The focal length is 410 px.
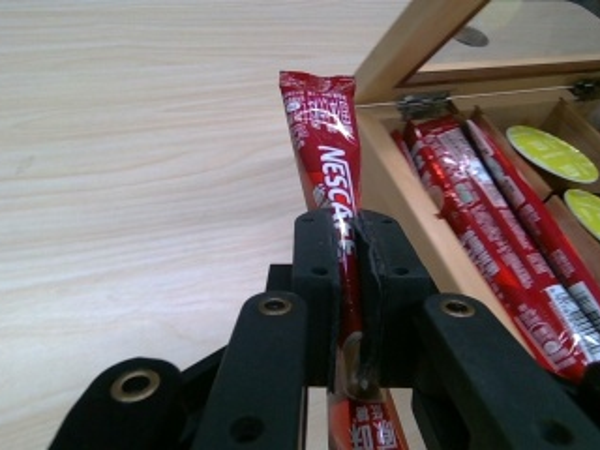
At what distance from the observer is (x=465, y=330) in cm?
6.4

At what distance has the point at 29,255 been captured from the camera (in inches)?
8.79

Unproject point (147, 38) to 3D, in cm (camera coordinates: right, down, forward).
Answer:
(-13.8, -16.8, 36.6)

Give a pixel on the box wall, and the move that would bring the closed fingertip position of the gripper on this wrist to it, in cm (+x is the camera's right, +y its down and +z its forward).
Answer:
(400, 201), offset (3.4, -1.7, 7.7)

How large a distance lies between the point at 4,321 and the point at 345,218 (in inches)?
7.60

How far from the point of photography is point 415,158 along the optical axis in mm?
216

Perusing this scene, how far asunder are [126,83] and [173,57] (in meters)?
0.054

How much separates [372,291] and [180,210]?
199 millimetres

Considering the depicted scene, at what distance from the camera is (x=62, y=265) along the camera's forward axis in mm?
223

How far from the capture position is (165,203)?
25.8 cm

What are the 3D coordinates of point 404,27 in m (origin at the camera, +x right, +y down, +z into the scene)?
(0.044, -0.084, 0.171)

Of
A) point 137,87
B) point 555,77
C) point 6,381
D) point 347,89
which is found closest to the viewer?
point 347,89

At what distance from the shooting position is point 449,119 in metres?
0.228

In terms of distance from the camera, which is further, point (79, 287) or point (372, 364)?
point (79, 287)

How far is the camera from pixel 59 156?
0.882 feet

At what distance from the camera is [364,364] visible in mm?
81

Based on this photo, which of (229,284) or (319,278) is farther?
(229,284)

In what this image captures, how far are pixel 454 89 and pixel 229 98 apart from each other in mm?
178
